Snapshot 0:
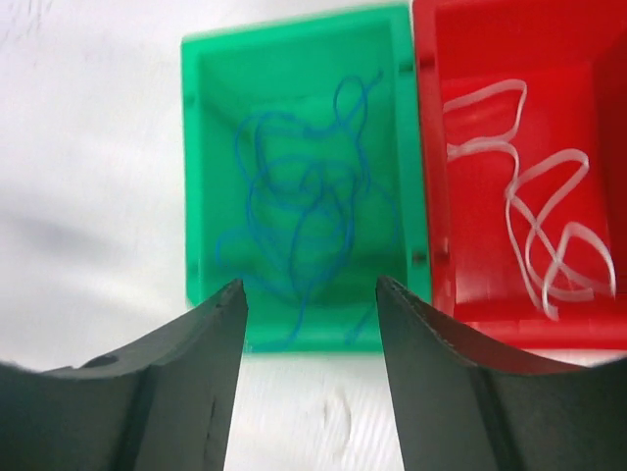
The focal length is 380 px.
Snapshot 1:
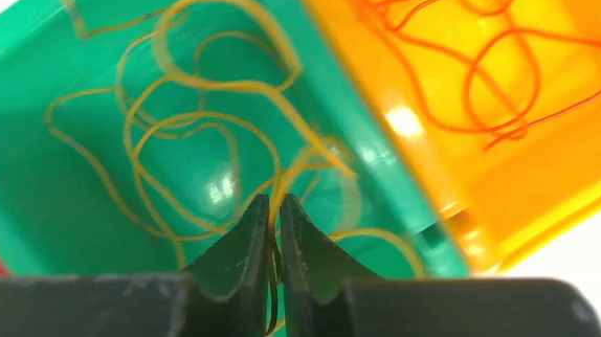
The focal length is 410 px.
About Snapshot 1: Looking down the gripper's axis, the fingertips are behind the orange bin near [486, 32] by 3 in.
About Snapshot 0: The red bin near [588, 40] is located 8 in from the end effector's fingertips.
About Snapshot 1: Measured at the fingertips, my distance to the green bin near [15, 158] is 4 in.
